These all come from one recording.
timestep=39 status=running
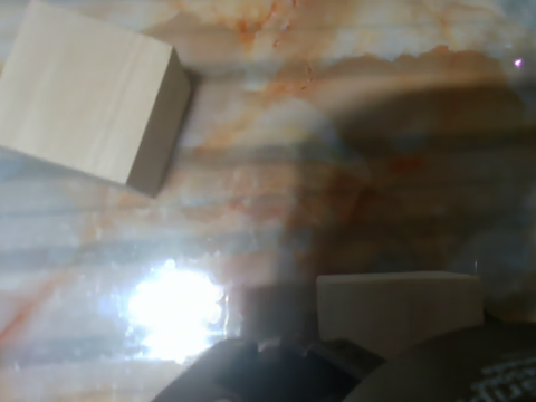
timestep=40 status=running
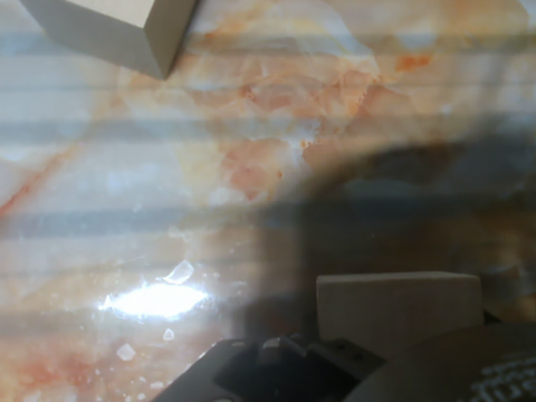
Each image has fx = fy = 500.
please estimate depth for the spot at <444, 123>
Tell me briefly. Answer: About 27.1 cm from the camera.
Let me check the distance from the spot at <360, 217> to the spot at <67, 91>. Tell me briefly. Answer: About 15.9 cm apart.
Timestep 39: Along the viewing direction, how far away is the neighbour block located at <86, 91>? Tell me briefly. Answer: About 20.6 cm.
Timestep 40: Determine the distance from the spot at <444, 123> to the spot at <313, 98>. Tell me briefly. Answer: Best guess: 7.3 cm.
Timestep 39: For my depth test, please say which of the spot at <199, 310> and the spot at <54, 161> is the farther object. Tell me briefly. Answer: It's the spot at <199, 310>.
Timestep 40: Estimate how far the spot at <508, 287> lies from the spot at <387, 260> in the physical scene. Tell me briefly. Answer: Around 6.8 cm, point to point.
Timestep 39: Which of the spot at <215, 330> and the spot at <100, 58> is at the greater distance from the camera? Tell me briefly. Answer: It would be the spot at <215, 330>.
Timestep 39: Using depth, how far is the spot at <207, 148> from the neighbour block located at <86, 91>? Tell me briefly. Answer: roughly 7.3 cm
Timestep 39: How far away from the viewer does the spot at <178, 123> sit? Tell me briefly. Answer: I'd say 25.5 cm.
